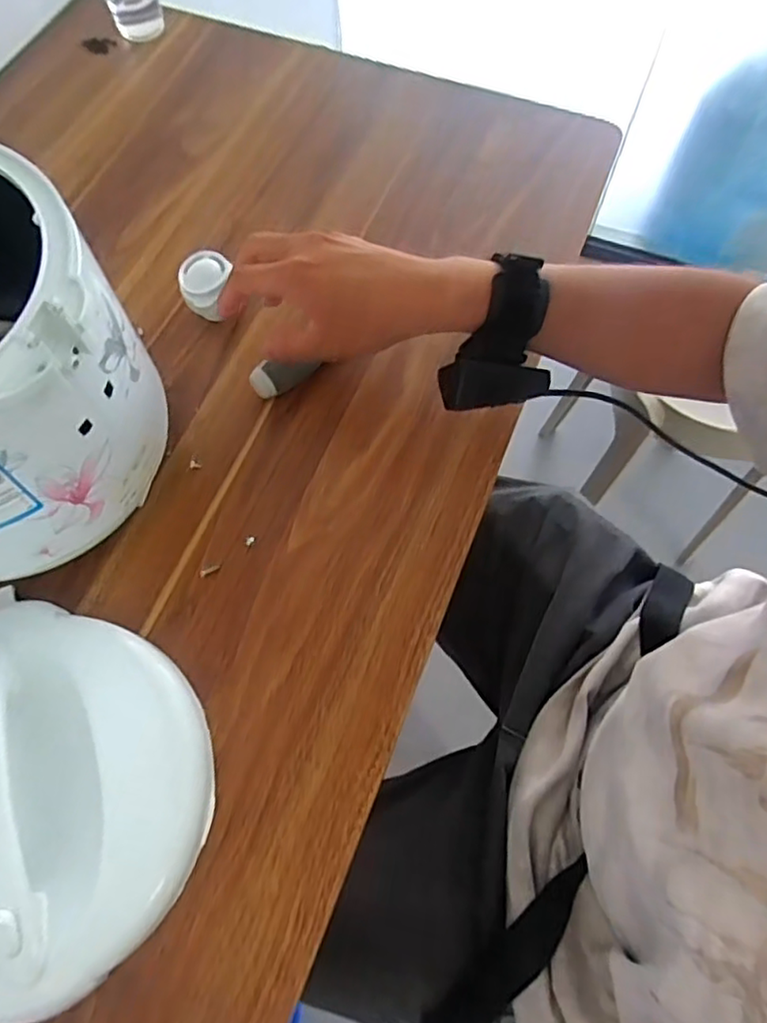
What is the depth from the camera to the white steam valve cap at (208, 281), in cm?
48.4
